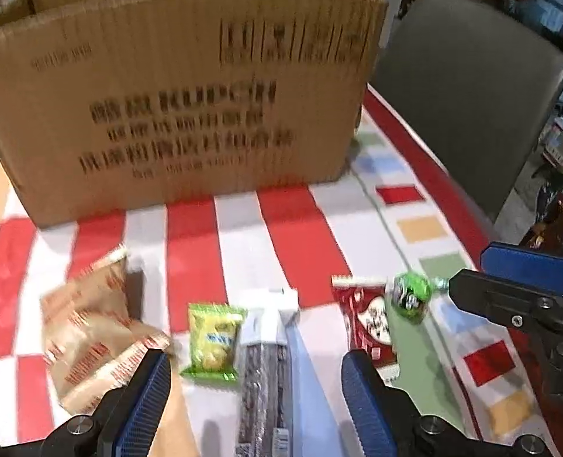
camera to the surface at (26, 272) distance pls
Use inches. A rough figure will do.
8 in.
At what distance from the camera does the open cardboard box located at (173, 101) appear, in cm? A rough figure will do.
18 cm.
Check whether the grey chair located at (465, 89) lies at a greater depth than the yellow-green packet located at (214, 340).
Yes.
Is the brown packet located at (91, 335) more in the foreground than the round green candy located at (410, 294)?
Yes.
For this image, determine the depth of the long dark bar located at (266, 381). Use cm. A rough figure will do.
16 cm.
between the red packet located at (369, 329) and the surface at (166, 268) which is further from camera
The surface at (166, 268).
